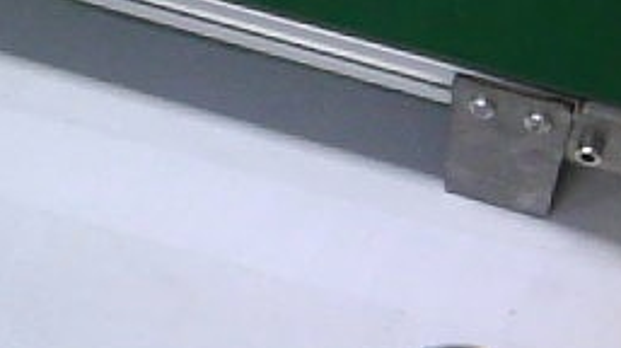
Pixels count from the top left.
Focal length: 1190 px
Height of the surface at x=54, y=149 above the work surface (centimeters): 0
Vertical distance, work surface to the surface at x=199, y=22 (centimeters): 6
